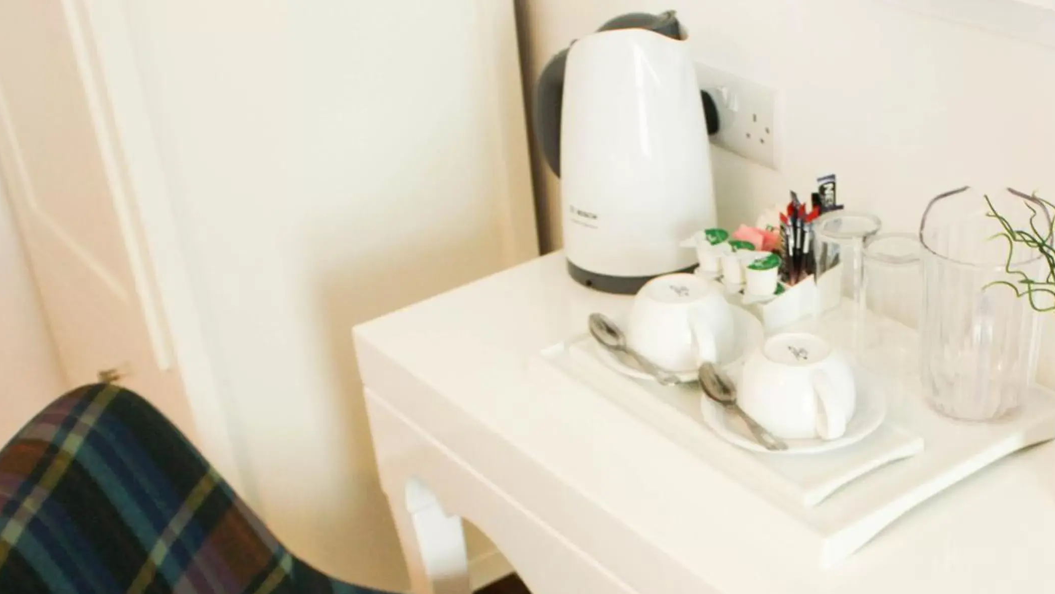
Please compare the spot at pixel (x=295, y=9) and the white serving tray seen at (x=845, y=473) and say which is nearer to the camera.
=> white serving tray seen at (x=845, y=473)
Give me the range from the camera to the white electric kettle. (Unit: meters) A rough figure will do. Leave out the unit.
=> 1.7
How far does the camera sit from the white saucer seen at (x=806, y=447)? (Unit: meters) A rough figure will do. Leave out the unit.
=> 1.5
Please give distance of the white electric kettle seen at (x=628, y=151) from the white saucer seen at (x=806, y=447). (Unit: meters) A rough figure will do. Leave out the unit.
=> 0.4
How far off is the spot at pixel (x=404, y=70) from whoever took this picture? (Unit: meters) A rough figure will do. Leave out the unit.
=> 2.0
